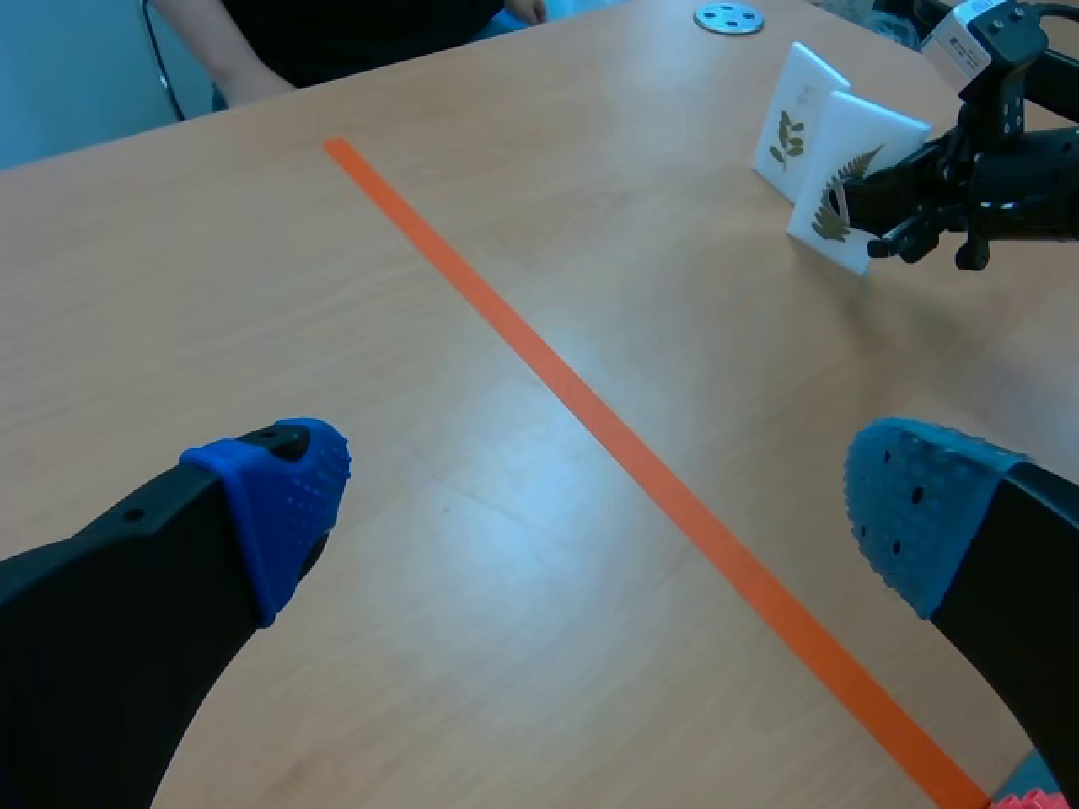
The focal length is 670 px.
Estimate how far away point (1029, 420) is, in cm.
38.5
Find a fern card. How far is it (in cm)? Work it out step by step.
Position in the image: (788, 135)
Edges: (766, 179), (823, 61)
Size in the image = sqrt((823 - 766)^2 + (179 - 61)^2) = 131 px
Real size: about 9.2 cm
Depth = focal length * real size / size in the image = 670 * 9.2 / 131 = 47.1 cm
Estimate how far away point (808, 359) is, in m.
0.409
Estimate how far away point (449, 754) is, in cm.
26.9
